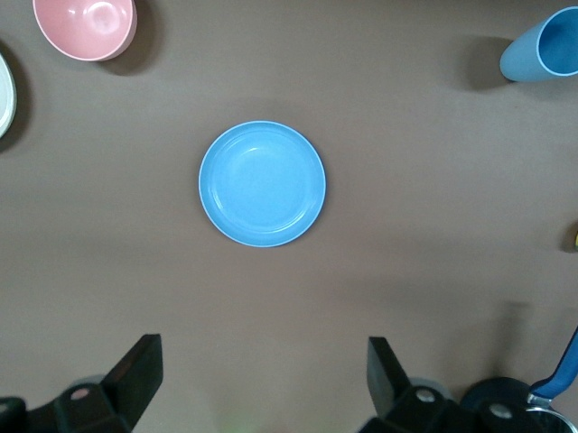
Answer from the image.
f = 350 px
Aiming the end effector at the blue plate near (263, 185) requires, in the camera image, a move up.
The side offset from the fingertips to the blue plate near (263, 185) works out to three centimetres left.
Along the camera's viewing axis, the blue plate near (263, 185) is fifty-six centimetres out.
